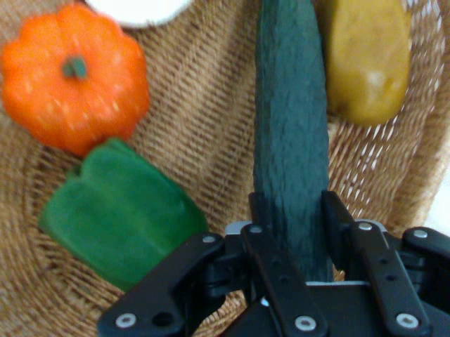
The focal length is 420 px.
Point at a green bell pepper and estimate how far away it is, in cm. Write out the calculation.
Pixel: (120, 217)
Edges: (87, 265), (161, 173)
Size in pixels = sqrt((161 - 87)^2 + (265 - 173)^2) = 118 px
Real size: about 5.8 cm
Depth = focal length * real size / size in pixels = 420 * 5.8 / 118 = 20.6 cm
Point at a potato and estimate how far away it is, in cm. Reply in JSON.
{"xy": [366, 60], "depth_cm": 24.5}
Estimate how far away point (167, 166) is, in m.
0.28
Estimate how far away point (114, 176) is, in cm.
21.7
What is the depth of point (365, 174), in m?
0.27
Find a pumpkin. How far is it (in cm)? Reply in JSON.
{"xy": [74, 78], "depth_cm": 22.9}
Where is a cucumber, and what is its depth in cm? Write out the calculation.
Pixel: (291, 134)
Edges: (255, 142), (327, 139)
Size in pixels = sqrt((327 - 255)^2 + (142 - 139)^2) = 72 px
Real size: about 3.4 cm
Depth = focal length * real size / size in pixels = 420 * 3.4 / 72 = 19.8 cm
